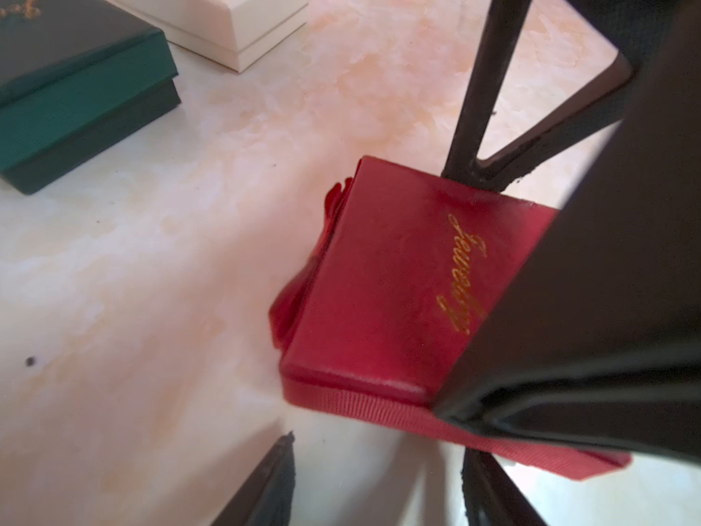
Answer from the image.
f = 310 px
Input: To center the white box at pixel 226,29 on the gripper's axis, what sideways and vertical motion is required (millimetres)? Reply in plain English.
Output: Move the gripper 84 mm left and 121 mm up.
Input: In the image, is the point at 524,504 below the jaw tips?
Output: Yes.
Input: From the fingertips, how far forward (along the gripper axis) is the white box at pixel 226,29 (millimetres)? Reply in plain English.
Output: 145 mm.
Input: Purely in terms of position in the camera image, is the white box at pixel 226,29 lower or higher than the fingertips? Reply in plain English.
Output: In the camera image, the white box at pixel 226,29 appears higher than the fingertips.
